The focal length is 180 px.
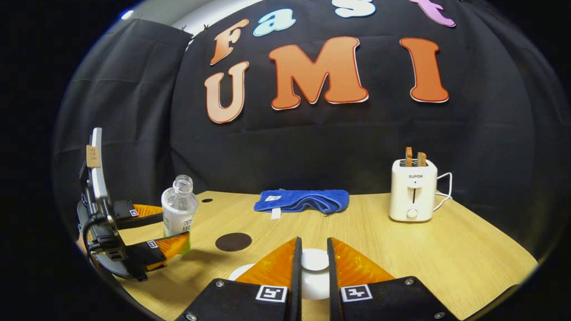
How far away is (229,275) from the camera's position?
248mm

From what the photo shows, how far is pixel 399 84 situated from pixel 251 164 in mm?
664

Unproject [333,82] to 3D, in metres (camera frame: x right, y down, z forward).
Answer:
(0.156, -0.308, 0.535)

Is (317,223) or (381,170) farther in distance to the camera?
(381,170)

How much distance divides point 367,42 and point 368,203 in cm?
65.0

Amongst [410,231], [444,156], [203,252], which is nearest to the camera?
[410,231]

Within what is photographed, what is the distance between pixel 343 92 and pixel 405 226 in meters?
0.496

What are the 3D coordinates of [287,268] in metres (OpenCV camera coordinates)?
(-0.002, 0.082, 0.097)

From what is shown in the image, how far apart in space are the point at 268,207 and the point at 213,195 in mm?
394

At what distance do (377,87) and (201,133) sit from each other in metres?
0.821

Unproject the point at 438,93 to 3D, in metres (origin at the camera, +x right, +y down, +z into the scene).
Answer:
(0.470, -0.247, 0.357)

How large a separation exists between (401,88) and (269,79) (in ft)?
1.648

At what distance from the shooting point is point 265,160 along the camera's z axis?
71.7 centimetres

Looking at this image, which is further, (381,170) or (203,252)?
(381,170)

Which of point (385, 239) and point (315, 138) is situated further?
point (315, 138)

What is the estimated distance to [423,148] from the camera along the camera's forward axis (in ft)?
1.439

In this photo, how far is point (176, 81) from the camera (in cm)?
94.3

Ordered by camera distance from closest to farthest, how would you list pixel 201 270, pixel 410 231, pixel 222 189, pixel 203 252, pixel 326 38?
1. pixel 201 270
2. pixel 410 231
3. pixel 203 252
4. pixel 326 38
5. pixel 222 189

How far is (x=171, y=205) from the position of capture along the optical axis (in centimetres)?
20.7

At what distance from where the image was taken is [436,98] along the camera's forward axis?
366mm

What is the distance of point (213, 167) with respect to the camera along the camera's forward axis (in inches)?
32.87

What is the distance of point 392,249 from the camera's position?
25.1 cm

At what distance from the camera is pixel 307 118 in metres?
0.607
